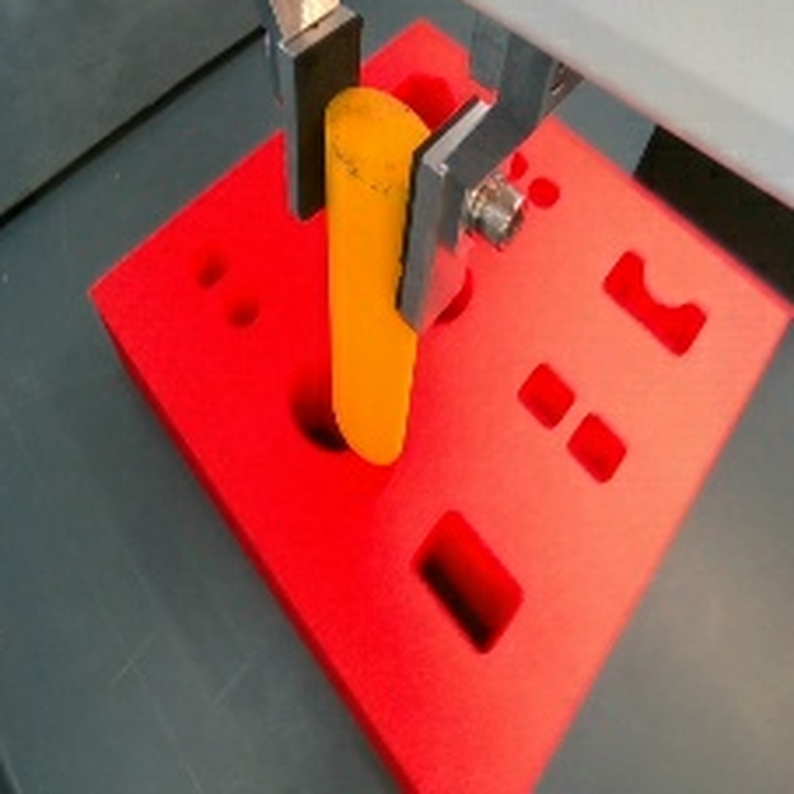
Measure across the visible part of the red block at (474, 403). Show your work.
Real span ≈ 23.4 cm
Endpoints: (263, 573), (692, 230)
Span in pixels = √((692 - 263)² + (573 - 230)²) = 549 px
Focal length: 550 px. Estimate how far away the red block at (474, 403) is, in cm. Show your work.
Distance = focal length · real span / span in pixels = 550 · 23.4 / 549 = 23.4 cm
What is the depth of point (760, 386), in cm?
28.6
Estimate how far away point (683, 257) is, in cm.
25.8
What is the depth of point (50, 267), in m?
0.317
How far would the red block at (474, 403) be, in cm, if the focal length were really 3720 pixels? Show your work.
Distance = focal length · real span / span in pixels = 3720 · 23.4 / 549 = 158.6 cm
